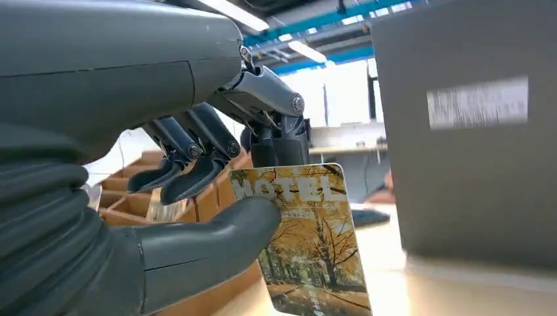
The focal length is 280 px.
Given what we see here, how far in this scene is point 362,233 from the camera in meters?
0.39

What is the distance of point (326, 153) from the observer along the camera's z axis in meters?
2.66

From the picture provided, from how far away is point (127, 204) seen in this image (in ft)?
0.90

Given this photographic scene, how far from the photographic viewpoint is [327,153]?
268.0cm

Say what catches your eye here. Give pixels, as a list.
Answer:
- yellow card [312, 243]

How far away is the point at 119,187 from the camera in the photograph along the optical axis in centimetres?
33.2

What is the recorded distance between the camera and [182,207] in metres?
0.22
